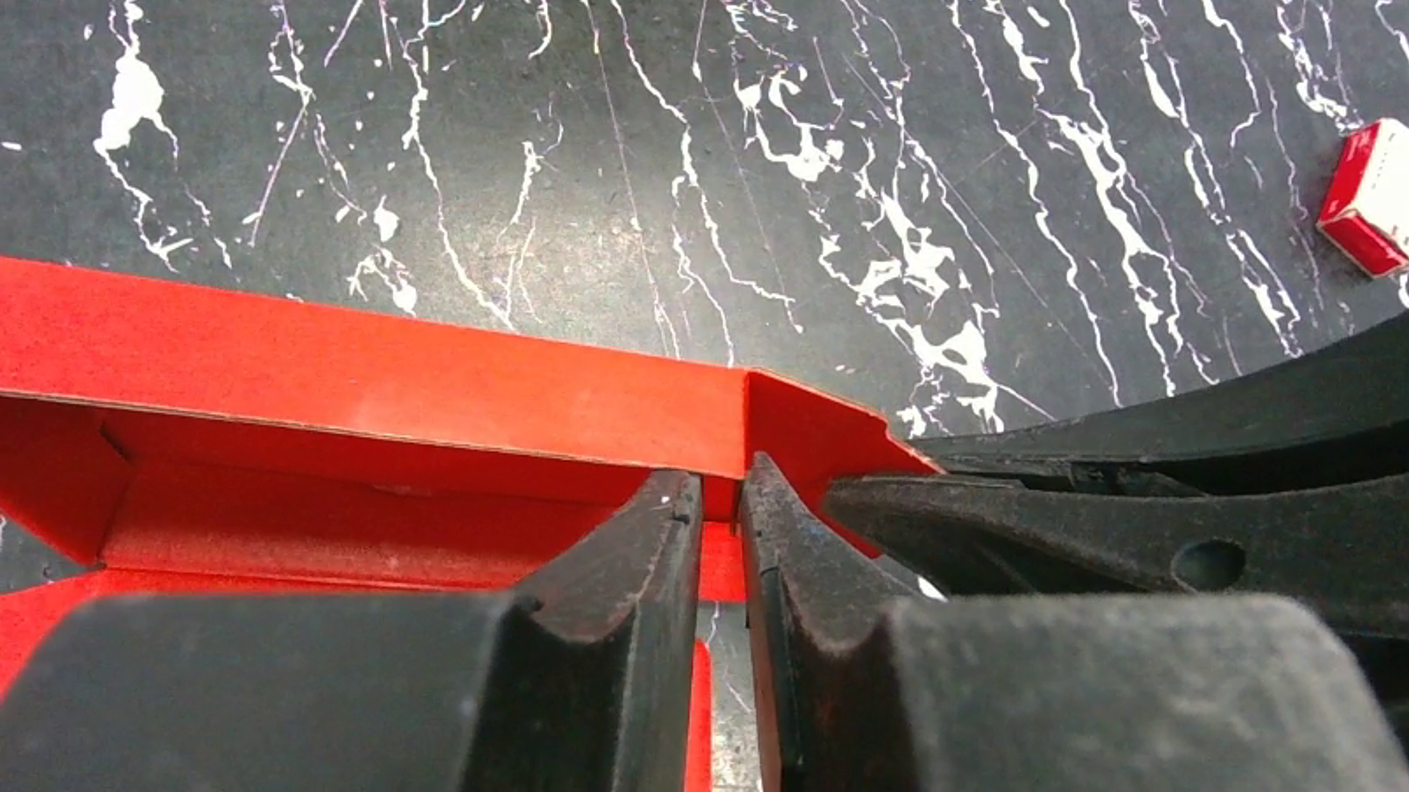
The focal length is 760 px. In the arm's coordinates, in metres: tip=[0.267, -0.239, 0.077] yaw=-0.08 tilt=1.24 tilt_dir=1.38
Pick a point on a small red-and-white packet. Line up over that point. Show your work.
Small red-and-white packet: at (1392, 167)
Spot straight below the gripper: (718, 468)
Offset right in the image ≈ 0.330 m
Offset up in the image ≈ 0.171 m
Image right, in the arm's axes = (cos(yaw), sin(yaw)) = (cos(-0.08), sin(-0.08)) = (0.997, -0.080)
Image up, in the arm's axes = (-sin(yaw), cos(yaw)) = (0.080, 0.997)
Move = offset right × image right + offset up × image up = 0.330 × (0.997, -0.080) + 0.171 × (0.080, 0.997) = (0.343, 0.144) m
Target = tip + move = (0.267, -0.239) + (0.343, 0.144) = (0.610, -0.095) m
Length of the move = √(0.343² + 0.144²) = 0.372 m
Lined up before the move (within 0.02 m)? 0.372 ≥ 0.02, so no
